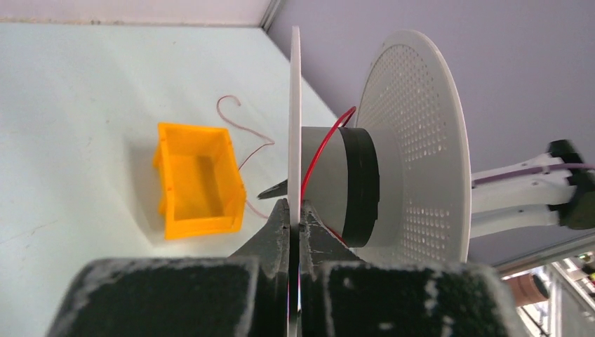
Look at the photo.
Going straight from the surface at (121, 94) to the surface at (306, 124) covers 43.3 cm.
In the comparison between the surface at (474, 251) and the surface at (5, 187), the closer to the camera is the surface at (5, 187).
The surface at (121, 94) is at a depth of 56.5 cm.
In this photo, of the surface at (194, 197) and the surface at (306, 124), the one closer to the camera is the surface at (194, 197).
